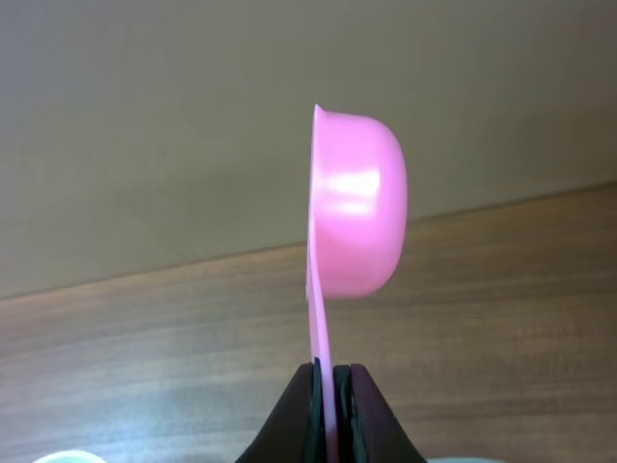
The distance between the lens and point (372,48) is 35 centimetres.
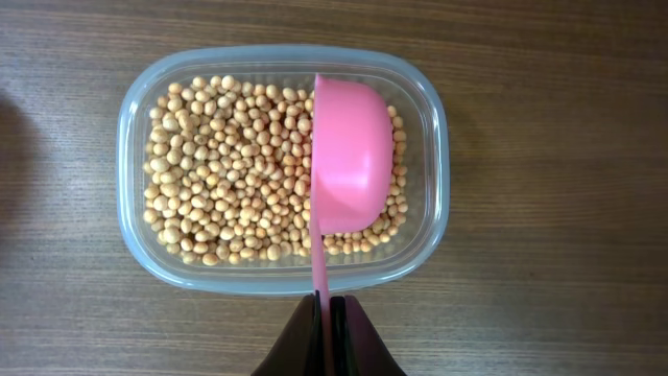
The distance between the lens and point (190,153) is 17 centimetres.
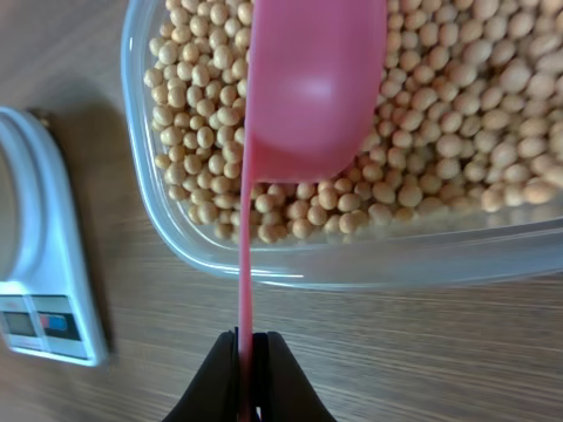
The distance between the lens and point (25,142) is 27 centimetres.
